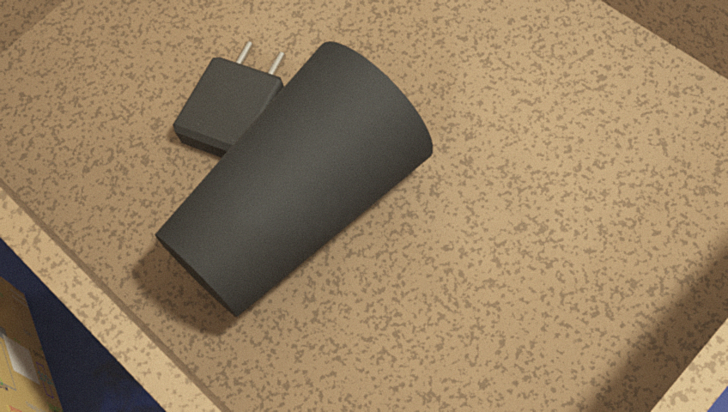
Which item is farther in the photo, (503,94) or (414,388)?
(503,94)

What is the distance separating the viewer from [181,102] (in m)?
0.476

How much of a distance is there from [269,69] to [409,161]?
0.107m

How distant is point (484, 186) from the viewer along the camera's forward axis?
1.430 ft

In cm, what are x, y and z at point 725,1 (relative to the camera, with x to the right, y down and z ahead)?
(16.1, -9.1, 40.6)

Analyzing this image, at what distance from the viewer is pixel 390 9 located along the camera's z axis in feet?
1.594

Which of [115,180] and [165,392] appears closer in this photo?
[165,392]

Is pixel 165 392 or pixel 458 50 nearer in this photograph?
pixel 165 392

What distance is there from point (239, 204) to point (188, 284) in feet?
0.249

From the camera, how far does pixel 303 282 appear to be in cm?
42.6

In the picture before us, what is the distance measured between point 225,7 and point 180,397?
271 mm

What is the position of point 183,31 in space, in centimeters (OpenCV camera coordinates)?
(-9.8, -9.5, 49.6)

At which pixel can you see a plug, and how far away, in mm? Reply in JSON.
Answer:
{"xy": [227, 102], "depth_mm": 452}

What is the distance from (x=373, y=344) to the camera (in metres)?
0.409

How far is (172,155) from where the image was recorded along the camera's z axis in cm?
46.3

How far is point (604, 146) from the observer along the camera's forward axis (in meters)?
0.438

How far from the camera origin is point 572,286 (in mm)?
410

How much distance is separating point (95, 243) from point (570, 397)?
0.773 ft
